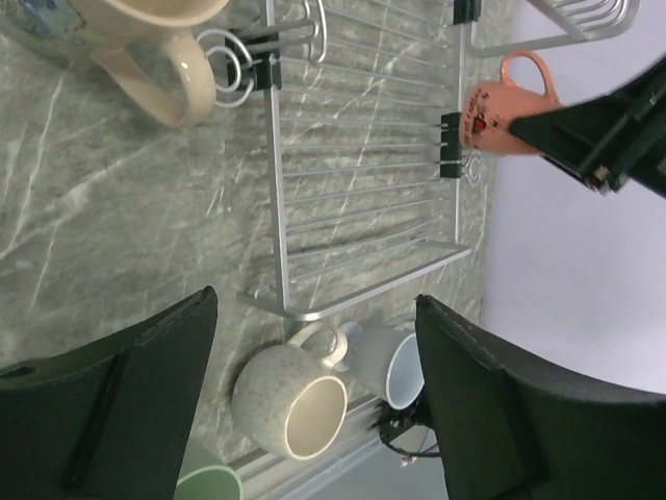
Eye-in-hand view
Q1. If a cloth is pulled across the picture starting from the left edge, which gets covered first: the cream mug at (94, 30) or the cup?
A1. The cream mug

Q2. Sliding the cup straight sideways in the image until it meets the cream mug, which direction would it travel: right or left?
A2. Left

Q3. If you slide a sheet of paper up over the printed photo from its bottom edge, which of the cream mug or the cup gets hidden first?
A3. The cup

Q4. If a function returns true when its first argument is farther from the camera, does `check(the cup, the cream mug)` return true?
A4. Yes

